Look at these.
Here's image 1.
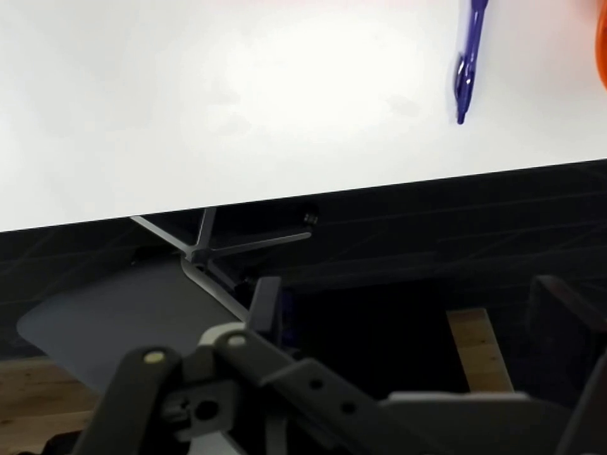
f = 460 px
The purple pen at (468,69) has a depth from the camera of 0.36 metres.
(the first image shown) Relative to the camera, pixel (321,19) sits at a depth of 0.34 metres.
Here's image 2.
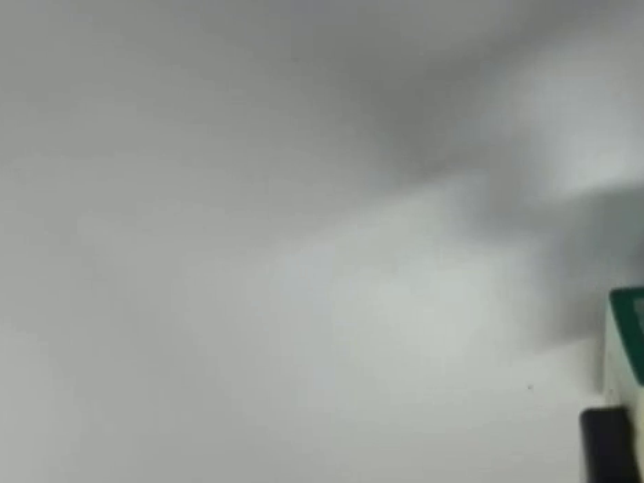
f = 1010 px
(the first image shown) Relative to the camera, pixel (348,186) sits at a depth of 0.46 metres.
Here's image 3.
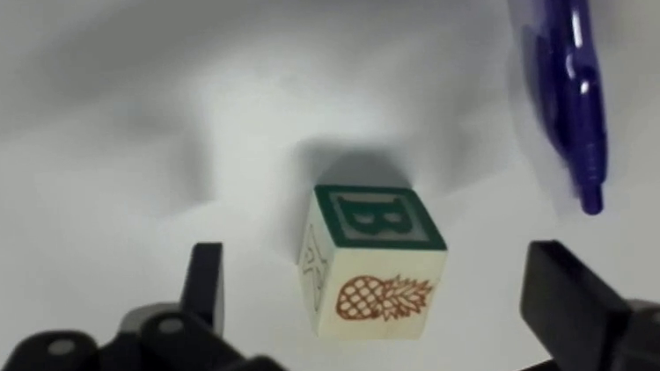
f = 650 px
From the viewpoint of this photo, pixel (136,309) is 0.19 metres away.
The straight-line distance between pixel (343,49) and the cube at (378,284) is 0.06 metres.
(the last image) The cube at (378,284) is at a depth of 0.17 metres.
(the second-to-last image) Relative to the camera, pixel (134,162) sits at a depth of 0.17 metres.
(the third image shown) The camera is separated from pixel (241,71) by 0.16 metres.
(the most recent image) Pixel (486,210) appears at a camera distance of 0.20 metres.
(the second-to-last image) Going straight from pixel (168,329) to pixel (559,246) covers 0.07 metres.
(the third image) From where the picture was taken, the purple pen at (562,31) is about 0.16 metres away.
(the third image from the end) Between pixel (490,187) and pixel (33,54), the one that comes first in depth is pixel (33,54).
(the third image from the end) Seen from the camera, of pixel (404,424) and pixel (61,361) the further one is pixel (61,361).
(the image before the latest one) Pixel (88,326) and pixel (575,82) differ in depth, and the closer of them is pixel (575,82).
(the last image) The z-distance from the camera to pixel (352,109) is 0.17 metres.
